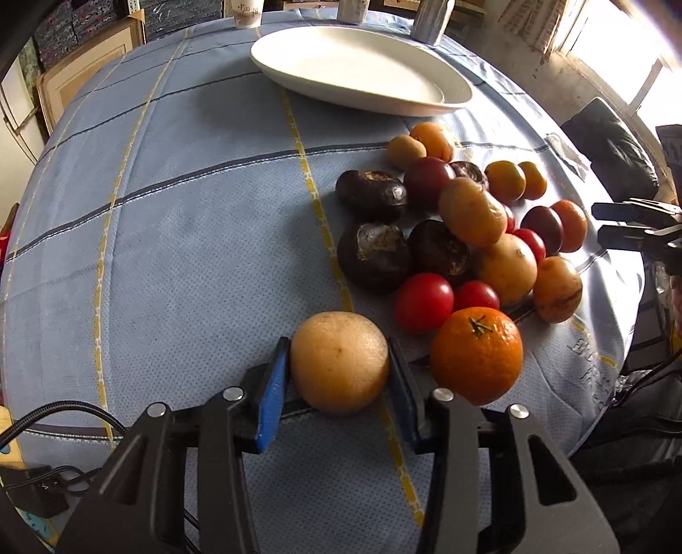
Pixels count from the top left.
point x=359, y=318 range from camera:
0.110m
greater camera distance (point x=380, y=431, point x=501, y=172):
Point x=501, y=172
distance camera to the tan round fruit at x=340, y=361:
0.094m
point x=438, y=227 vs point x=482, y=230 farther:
Point x=438, y=227
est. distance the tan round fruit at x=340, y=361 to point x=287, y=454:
0.057m
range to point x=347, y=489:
0.092m
